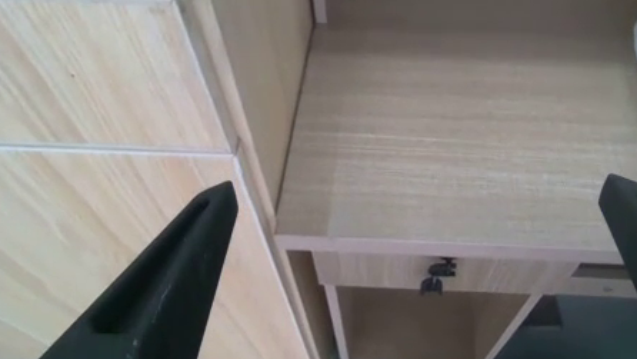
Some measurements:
Q: In this picture, how far from the camera is the point at column 439, row 170?
A: 459 mm
Q: Check whether the point at column 277, row 331 lies at a greater depth than the point at column 14, row 66. (yes/no)
A: yes
Q: The point at column 113, row 102 closer than 130 mm to the lens? (yes/no)
A: no
Q: Based on this photo, what's the distance between the point at column 439, row 170 and the point at column 72, row 59?
A: 311 mm
Q: What's the depth to the point at column 72, row 59?
A: 295 mm
